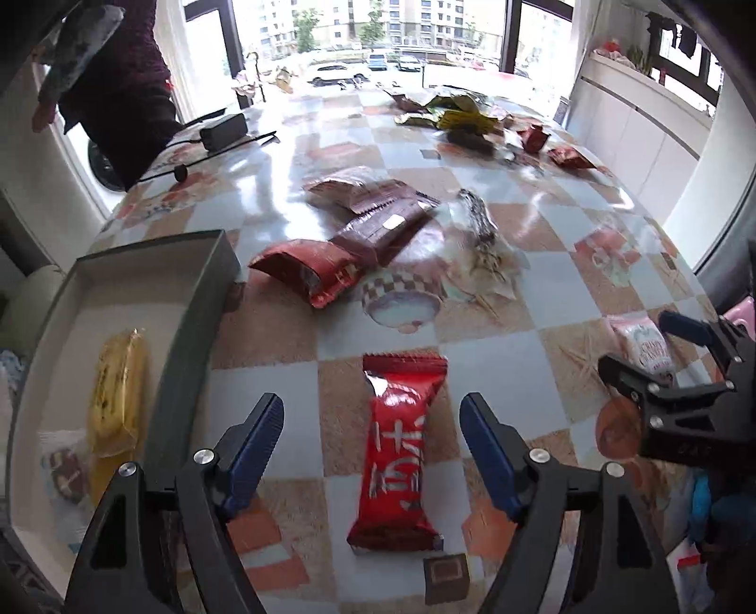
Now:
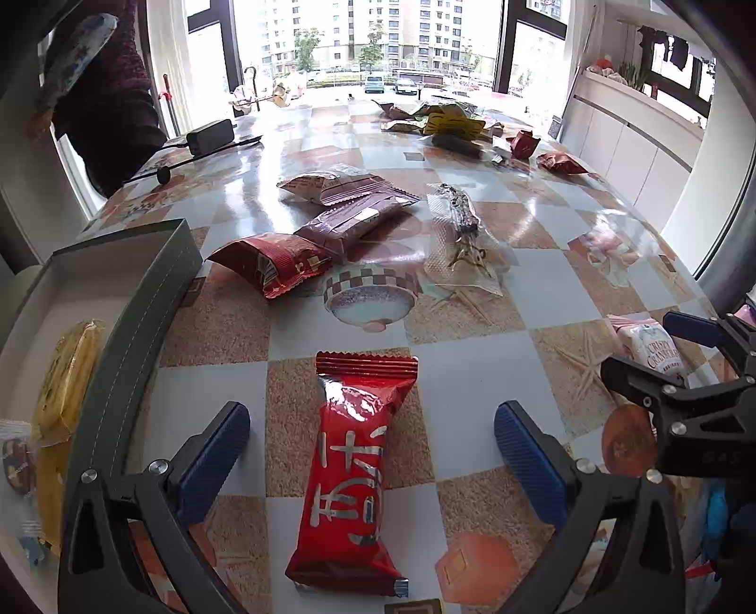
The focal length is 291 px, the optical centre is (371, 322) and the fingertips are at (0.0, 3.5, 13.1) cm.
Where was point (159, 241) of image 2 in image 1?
[201, 250]
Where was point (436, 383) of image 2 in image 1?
[460, 378]
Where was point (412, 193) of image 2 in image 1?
[432, 197]
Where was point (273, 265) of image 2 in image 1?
[316, 276]
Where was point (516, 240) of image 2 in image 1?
[527, 243]
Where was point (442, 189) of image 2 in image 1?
[461, 194]
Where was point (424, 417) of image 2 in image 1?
[451, 406]
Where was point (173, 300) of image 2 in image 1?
[219, 306]
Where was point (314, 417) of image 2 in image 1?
[363, 408]
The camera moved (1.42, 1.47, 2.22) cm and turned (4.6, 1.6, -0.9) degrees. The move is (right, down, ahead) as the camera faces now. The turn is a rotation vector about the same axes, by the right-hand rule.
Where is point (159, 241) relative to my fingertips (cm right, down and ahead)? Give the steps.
Same point in image 1: (201, 250)
Lens distortion: too large to triangulate
Depth by eye ≈ 15.1 cm
Right of the camera ≈ -14.1 cm
Down from the camera ≈ -5.5 cm
Offset = (right, down, depth) − fingertips = (-14.1, -5.5, 15.1) − (0.0, 3.5, 13.1) = (-14.1, -9.0, 2.0) cm
Would the fingertips close on that exact spot? no
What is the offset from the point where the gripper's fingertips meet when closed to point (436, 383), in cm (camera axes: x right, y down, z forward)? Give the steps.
Same point in image 1: (460, 378)
Lens distortion: too large to triangulate
Depth by eye ≈ 12.1 cm
Right of the camera = (x − centre x) × depth / focal length = (436 − 371) × 12.1 / 291 = 2.7 cm
Down from the camera = (y − centre y) × depth / focal length = (383 − 322) × 12.1 / 291 = 2.5 cm
Offset = (right, down, depth) − fingertips = (2.7, 2.5, 12.1) − (0.0, 3.5, 13.1) = (2.7, -1.0, -1.0) cm
Would the fingertips close on that exact spot? maybe
